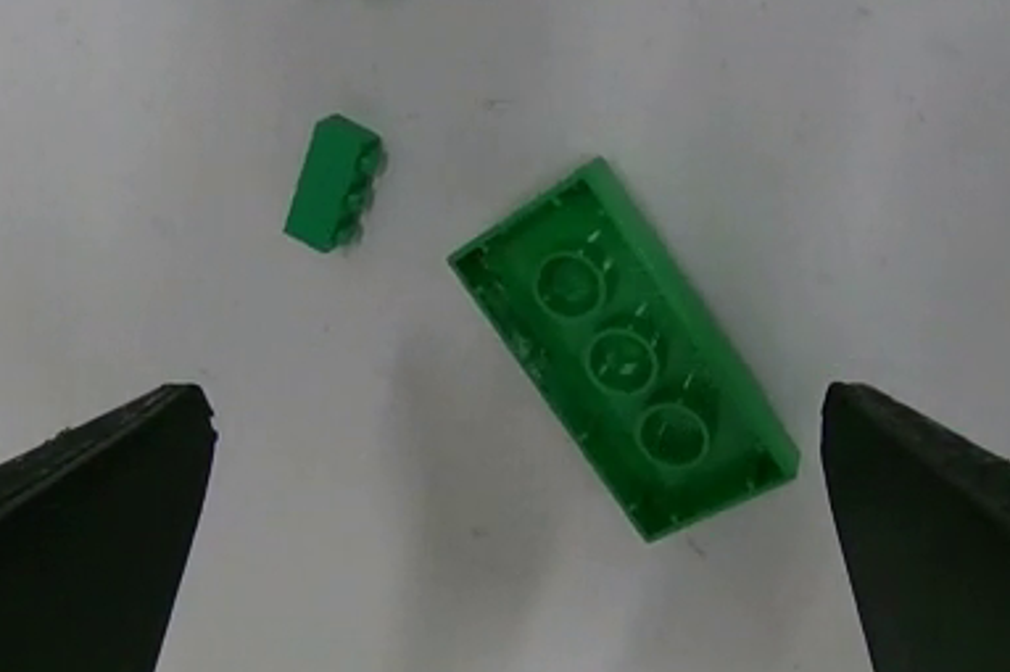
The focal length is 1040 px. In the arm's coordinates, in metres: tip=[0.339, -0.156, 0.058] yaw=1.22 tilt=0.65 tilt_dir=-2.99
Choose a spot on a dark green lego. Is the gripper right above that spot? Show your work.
Dark green lego: at (584, 293)
Going straight down, the gripper lands at: (583, 324)
Gap right in the image ≈ -0.001 m
Gap up in the image ≈ 0.005 m
Image right, in the arm's axes = (cos(yaw), sin(yaw)) = (cos(1.22), sin(1.22)) = (0.344, 0.939)
Image up, in the arm's axes = (-sin(yaw), cos(yaw)) = (-0.939, 0.344)
Move = gap right · image right + gap up · image up = -0.001 · (0.344, 0.939) + 0.005 · (-0.939, 0.344) = (-0.005, 0.001) m
Target = tip + move = (0.339, -0.156) + (-0.005, 0.001) = (0.334, -0.155) m
Distance to move = √((-0.005)² + 0.001²) = 0.005 m
Lined up (within 0.02 m)? 0.005 < 0.02, so yes
